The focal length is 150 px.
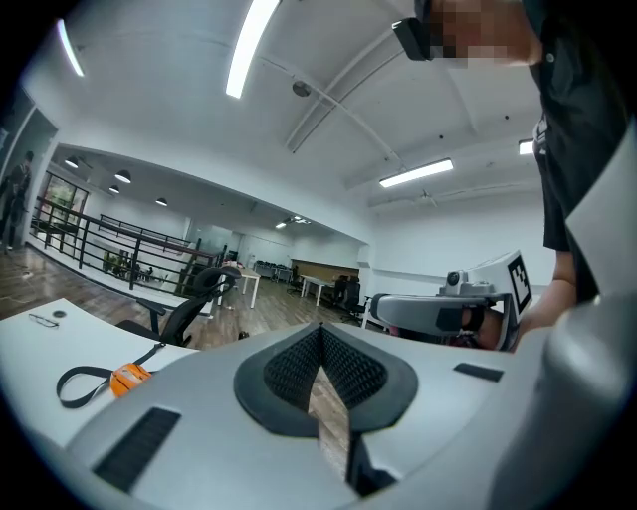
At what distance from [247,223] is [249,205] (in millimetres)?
704

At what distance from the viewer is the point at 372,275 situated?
396.5 cm

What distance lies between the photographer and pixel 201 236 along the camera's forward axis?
492.2 centimetres

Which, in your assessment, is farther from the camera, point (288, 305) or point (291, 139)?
point (288, 305)

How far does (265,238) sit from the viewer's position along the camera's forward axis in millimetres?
5608

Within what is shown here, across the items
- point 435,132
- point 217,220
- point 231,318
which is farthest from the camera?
point 217,220

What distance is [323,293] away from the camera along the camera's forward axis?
16.605 ft

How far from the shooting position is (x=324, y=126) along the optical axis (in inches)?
79.19

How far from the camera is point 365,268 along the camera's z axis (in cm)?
414.5

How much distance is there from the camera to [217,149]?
6.798 ft

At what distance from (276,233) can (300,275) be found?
209.7 cm

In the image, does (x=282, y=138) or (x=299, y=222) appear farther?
(x=299, y=222)

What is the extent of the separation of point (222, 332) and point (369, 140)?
3.808 meters

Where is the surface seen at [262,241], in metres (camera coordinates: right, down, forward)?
(-2.179, -0.319, 5.506)

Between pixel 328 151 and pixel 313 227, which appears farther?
pixel 313 227

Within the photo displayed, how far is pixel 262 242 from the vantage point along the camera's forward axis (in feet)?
18.048

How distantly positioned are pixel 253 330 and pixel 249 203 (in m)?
4.774

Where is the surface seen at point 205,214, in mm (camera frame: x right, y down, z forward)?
(-4209, -1304, 4700)

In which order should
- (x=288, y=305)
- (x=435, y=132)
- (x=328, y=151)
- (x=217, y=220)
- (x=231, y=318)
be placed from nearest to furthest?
(x=435, y=132)
(x=231, y=318)
(x=328, y=151)
(x=288, y=305)
(x=217, y=220)

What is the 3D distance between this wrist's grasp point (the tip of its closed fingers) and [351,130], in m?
2.895

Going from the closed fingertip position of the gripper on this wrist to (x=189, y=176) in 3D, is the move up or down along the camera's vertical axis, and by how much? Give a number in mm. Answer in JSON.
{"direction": "up", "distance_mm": 1293}

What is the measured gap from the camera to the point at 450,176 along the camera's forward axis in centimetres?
209.5

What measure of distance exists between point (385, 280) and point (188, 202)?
700.5cm

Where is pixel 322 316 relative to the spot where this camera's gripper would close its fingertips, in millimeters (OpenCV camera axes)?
(83, 1654, 3553)

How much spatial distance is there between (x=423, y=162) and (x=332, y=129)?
1.673 meters

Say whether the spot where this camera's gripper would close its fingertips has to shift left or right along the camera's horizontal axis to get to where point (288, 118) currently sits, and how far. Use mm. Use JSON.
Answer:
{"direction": "left", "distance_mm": 551}

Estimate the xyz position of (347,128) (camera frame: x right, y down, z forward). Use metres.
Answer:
(0.472, -2.010, 2.075)
